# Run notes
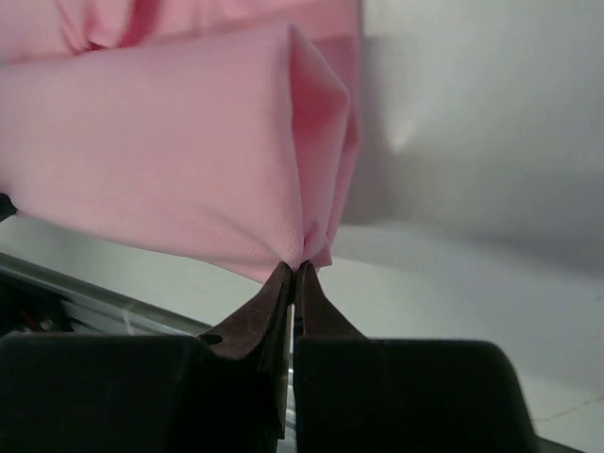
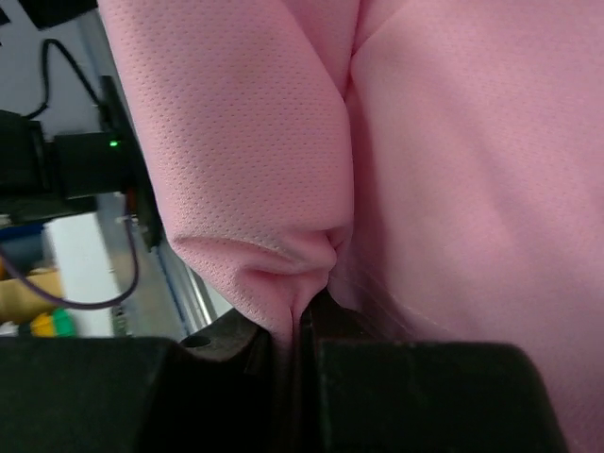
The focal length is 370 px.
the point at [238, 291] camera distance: 8.8 cm
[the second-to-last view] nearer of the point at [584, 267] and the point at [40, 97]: The point at [584, 267]
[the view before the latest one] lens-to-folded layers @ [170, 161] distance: 16.4 cm
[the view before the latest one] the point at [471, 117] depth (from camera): 14.7 cm
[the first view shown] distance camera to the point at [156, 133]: 16.7 cm
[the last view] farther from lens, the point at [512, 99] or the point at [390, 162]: The point at [390, 162]
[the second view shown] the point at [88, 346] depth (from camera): 3.4 cm
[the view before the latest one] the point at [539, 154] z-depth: 14.2 cm
